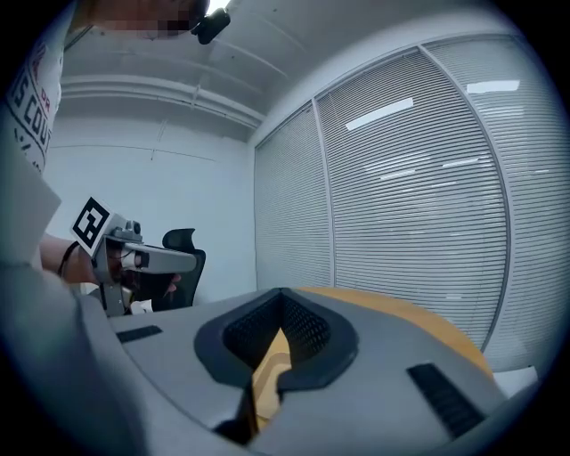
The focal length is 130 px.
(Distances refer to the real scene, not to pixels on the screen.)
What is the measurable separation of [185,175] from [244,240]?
113.8 centimetres

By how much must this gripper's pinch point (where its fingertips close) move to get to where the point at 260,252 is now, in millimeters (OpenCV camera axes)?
(-307, 290, 1563)

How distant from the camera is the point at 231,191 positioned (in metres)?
1.74

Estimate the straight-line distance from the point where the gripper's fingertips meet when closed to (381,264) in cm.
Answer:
83.7

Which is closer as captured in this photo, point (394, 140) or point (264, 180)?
point (394, 140)

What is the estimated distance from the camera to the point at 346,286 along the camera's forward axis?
0.84 m

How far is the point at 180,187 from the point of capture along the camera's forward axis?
54.08 inches

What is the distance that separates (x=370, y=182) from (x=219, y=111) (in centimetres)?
204.8

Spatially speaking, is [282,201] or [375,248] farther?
[282,201]

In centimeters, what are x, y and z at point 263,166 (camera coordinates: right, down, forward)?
(-28.9, -77.8, 166.5)

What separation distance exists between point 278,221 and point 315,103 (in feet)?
4.10

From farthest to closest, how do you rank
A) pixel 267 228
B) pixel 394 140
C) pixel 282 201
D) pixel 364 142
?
pixel 267 228, pixel 282 201, pixel 364 142, pixel 394 140

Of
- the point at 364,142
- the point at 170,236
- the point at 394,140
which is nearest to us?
the point at 394,140

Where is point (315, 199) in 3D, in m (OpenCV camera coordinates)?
(0.246, -0.207, 1.061)

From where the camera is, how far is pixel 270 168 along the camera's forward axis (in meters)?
1.55

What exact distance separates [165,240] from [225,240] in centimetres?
77.7

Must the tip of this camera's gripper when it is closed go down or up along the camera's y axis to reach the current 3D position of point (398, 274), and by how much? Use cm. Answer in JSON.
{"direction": "down", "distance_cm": 22.7}

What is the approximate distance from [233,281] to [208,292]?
0.34 meters

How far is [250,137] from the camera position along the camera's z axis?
1.95 meters

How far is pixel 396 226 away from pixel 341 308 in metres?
0.81

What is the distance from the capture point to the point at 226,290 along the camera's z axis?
1.53 meters

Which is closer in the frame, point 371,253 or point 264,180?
point 371,253

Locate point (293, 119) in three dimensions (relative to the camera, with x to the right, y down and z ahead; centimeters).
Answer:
(9.1, -117.4, 126.8)

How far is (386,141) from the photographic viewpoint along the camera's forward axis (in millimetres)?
639

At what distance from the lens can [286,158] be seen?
1340 millimetres

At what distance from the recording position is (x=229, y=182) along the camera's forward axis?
5.726 feet

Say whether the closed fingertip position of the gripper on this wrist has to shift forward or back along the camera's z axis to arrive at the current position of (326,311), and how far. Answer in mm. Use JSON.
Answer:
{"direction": "back", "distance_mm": 34}
